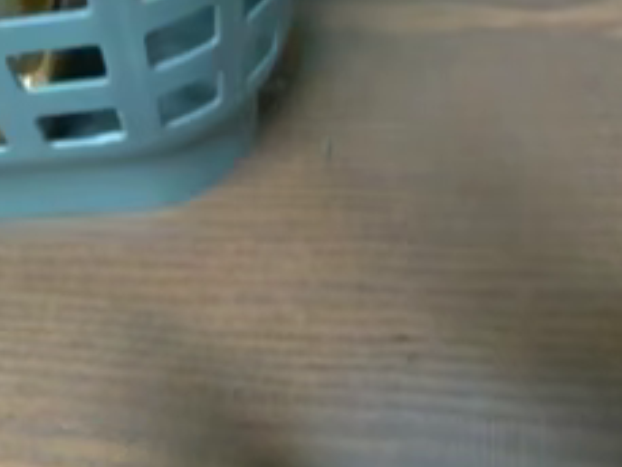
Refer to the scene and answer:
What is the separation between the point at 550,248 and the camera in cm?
25.6

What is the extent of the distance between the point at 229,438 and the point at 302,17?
0.160 metres

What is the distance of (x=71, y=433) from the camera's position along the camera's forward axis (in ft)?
0.743

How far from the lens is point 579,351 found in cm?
23.7

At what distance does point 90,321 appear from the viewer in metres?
0.246

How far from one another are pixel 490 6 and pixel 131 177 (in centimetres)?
14.6

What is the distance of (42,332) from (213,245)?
0.181 feet

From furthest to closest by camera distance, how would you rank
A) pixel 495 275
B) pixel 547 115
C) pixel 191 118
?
1. pixel 547 115
2. pixel 495 275
3. pixel 191 118

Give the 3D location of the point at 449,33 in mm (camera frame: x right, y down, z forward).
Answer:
(47, -69, 308)

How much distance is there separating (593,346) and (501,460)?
0.136 ft

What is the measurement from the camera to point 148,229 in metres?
0.264

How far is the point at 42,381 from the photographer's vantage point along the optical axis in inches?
9.28

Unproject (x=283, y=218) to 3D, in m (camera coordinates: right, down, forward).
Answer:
(-0.009, -0.005, 0.265)

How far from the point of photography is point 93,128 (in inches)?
8.96

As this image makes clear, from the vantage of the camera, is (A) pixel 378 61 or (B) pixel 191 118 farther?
(A) pixel 378 61

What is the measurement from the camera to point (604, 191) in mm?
267

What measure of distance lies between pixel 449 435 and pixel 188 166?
0.103m

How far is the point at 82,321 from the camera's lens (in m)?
0.246

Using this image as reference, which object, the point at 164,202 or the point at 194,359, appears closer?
the point at 194,359

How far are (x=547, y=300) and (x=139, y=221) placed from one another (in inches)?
4.69

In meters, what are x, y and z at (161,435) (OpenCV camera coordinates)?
(-0.039, 0.052, 0.226)

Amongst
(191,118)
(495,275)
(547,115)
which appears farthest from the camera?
(547,115)
